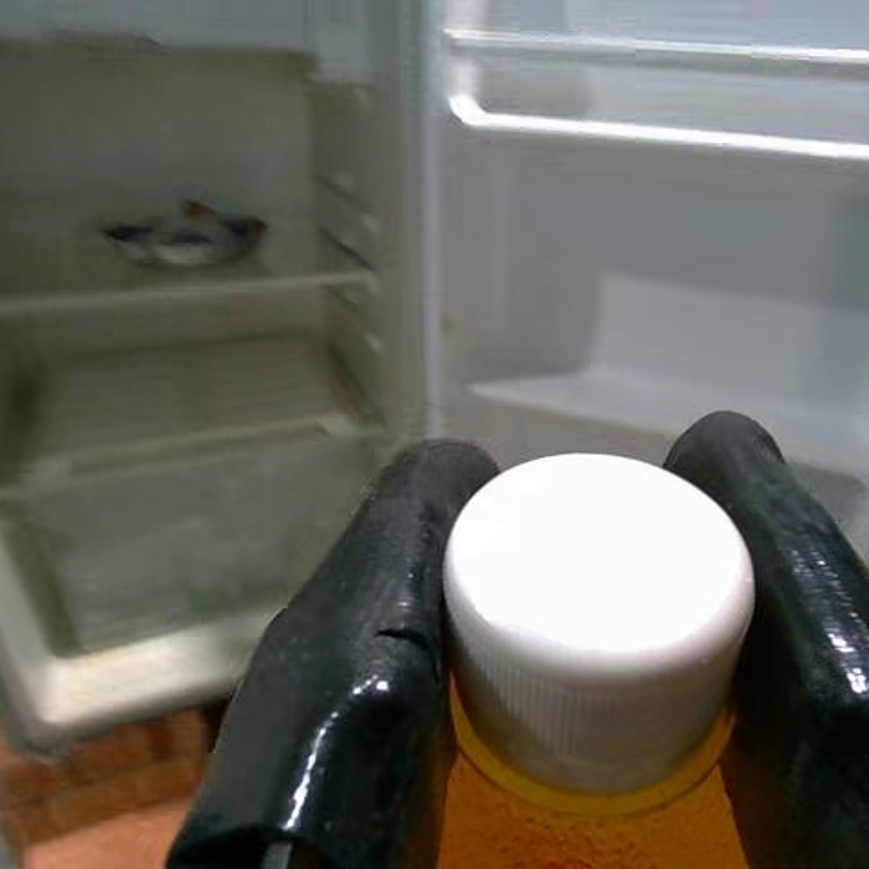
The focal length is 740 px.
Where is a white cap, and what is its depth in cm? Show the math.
Pixel: (598, 578)
Edges: (599, 455), (599, 790)
Apparent span = 790 - 455 = 335 px
Actual span ≈ 3.2 cm
Depth = focal length · actual span / apparent span = 740 · 3.2 / 335 = 7.1 cm
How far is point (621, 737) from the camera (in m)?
0.063
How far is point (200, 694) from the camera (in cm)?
79.6
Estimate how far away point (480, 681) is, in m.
0.065
